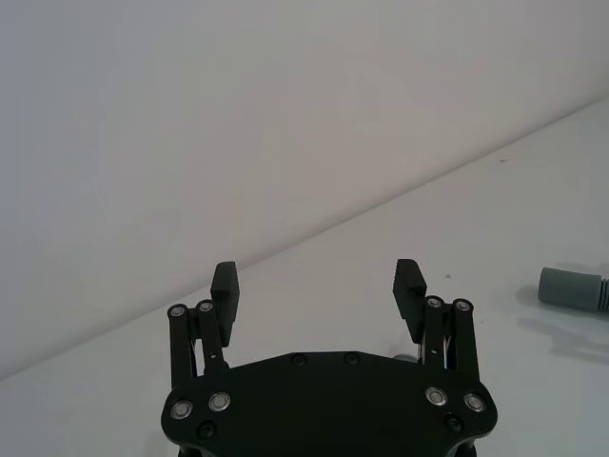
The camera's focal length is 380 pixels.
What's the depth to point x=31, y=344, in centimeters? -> about 32.5 cm
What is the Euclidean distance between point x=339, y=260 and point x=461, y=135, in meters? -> about 0.276 m
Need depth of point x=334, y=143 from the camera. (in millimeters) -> about 420 mm
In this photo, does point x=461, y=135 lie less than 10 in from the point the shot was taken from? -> no
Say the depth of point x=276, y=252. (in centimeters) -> about 41.7 cm
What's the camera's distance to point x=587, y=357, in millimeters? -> about 241 mm
